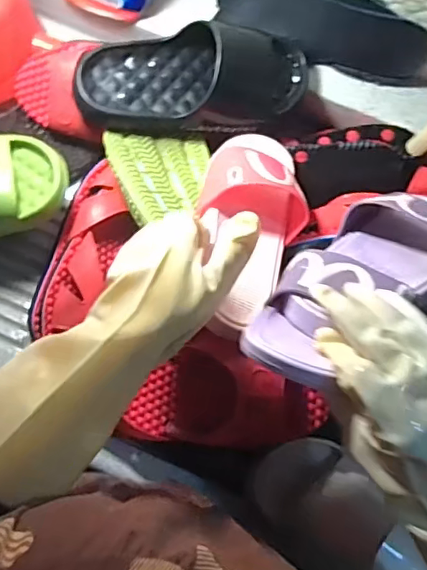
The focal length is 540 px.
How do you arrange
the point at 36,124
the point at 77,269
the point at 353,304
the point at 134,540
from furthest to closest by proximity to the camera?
1. the point at 36,124
2. the point at 77,269
3. the point at 353,304
4. the point at 134,540

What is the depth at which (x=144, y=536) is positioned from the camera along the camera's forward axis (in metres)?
0.288

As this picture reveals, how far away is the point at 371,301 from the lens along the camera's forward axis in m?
0.387

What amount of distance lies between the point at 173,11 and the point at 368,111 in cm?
25.2

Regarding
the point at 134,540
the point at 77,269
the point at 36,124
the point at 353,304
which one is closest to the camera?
the point at 134,540

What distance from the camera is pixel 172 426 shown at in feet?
1.699

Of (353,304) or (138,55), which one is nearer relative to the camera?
(353,304)

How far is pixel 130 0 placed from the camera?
1.926ft

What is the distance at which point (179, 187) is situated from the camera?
21.93 inches

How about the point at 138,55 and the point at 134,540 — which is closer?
the point at 134,540

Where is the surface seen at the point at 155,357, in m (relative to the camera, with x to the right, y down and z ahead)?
(-0.041, 0.049, 0.369)

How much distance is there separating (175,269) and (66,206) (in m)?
0.269

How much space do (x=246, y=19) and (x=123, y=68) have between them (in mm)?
160

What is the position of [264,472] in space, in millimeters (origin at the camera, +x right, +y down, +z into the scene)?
(47, 180, 529)

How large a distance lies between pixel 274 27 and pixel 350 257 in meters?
0.315

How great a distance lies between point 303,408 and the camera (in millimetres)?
495

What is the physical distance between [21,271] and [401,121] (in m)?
0.462

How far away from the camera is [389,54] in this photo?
0.601m

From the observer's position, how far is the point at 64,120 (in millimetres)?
594

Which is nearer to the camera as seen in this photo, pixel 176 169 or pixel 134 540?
pixel 134 540

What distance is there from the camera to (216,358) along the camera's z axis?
0.466m

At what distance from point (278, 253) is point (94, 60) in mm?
274

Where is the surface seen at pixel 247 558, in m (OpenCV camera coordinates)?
(0.020, 0.174, 0.351)
